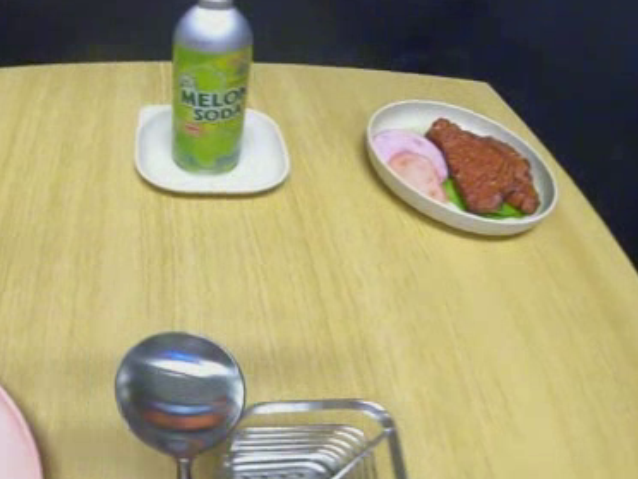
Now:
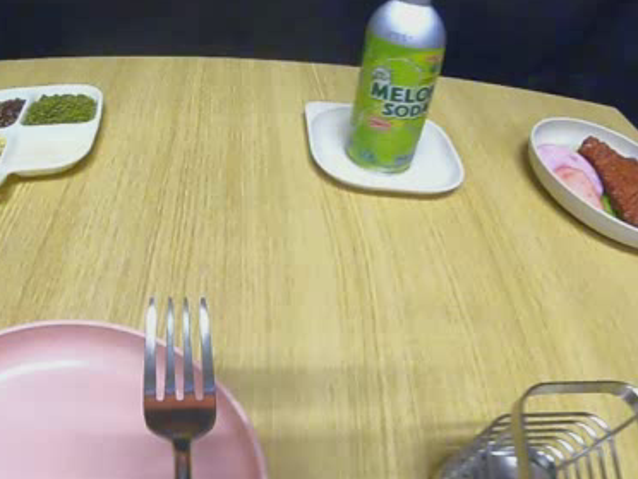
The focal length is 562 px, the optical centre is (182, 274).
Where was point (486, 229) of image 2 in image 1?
[307, 225]
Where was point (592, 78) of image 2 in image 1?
[468, 52]
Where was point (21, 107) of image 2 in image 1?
out of view
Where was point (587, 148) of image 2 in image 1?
[435, 131]
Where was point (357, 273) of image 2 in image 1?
[163, 281]
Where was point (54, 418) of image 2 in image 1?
out of view
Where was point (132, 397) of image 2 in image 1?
out of view
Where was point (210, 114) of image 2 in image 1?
[48, 124]
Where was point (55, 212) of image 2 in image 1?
out of view
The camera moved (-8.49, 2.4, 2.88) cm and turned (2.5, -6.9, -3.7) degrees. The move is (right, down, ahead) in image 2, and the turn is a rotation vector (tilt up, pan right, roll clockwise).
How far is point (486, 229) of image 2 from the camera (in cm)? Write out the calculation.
Same point in image 1: (307, 225)
Lens distortion: too large to triangulate
Depth: about 39.7 cm
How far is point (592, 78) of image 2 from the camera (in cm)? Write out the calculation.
Same point in image 1: (468, 52)
Lens distortion: too large to triangulate
Depth: about 58.9 cm
